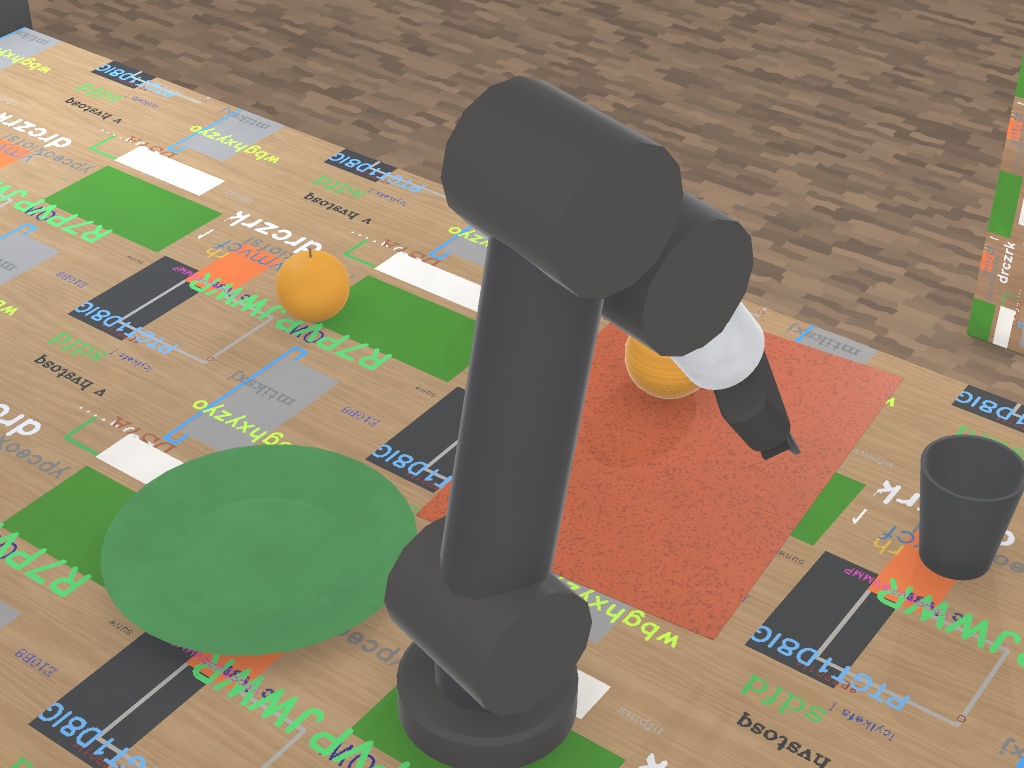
Q1. Quick sanity check: the plate at 256,549 more than 200 cm out from the camera? Write 1 for yes and 0 for no.
A1. 0

Q2. distance camera the cup at 960,521
Tell me briefly.
A2. Roughly 129 cm from the viewpoint.

Q3. I want to know how far the cup at 960,521 is from the plate at 256,549. Tell me briefly.
A3. That's roughly 55 cm.

Q4. Estimate the distance from the camera to the point at 420,510. Tell me briefly.
A4. Around 140 cm.

